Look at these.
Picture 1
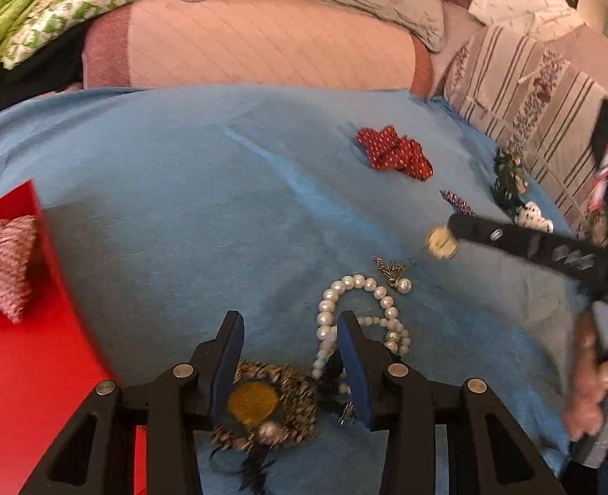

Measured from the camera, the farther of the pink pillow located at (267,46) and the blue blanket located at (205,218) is the pink pillow.
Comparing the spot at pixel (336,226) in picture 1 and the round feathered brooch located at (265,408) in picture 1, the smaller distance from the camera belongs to the round feathered brooch located at (265,408) in picture 1.
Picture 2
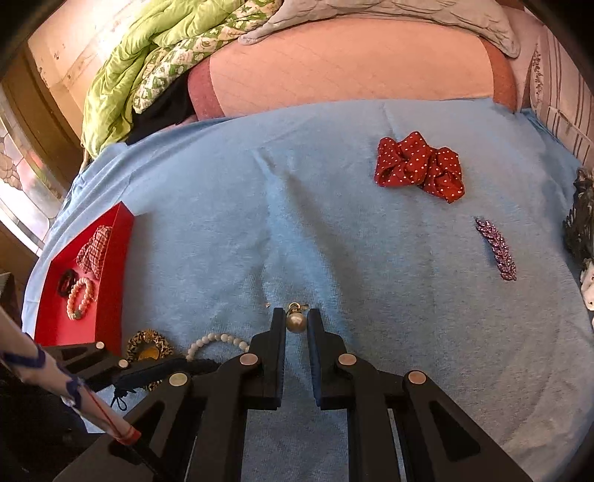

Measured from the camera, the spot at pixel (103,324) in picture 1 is 5.0 in away.
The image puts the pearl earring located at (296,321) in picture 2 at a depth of 5.0 in.
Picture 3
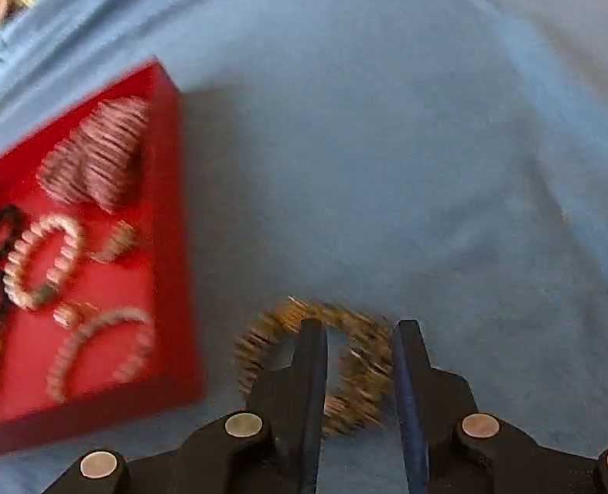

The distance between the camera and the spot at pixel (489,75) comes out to 8.9 in.
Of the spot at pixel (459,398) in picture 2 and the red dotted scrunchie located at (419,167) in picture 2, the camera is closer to the spot at pixel (459,398) in picture 2.
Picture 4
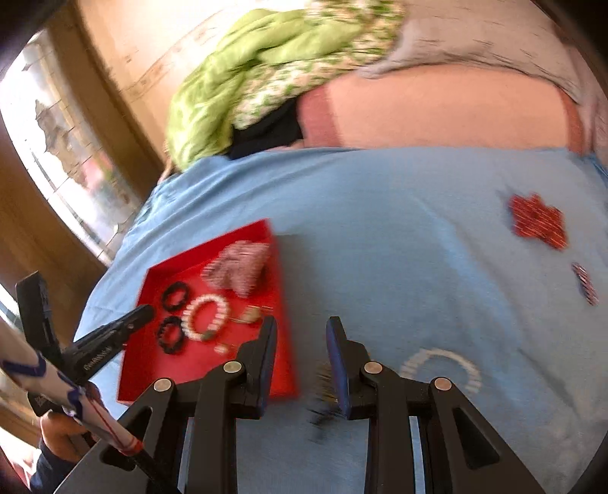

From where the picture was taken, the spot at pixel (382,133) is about 17.5 in away.
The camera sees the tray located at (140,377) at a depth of 9.6 in.
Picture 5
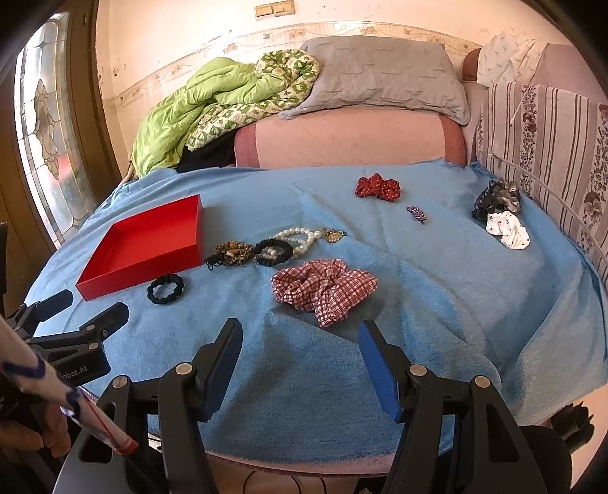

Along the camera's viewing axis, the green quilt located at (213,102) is 27.9 in out.
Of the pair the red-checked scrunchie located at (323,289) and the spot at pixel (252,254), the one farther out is the spot at pixel (252,254).
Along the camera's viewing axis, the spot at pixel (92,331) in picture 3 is 9.1 in out.
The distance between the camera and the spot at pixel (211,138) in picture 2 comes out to 14.6 in.
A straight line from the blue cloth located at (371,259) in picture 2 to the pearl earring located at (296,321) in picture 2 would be 3.0 in long.
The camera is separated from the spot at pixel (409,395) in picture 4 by 2.6 in.
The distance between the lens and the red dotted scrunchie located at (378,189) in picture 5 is 16.4 in.
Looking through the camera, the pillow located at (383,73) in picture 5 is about 21.6 in away.
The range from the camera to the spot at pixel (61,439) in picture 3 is 7.9 in.
